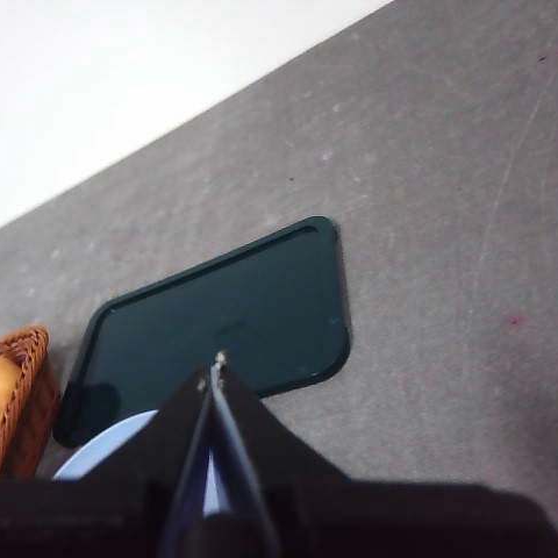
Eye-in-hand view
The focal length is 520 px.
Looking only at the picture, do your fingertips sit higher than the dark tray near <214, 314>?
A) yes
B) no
B
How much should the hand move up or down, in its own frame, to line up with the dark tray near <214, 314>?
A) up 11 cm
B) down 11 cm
B
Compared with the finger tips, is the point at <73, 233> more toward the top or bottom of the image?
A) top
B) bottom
A
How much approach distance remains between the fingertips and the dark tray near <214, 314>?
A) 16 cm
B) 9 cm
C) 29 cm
C
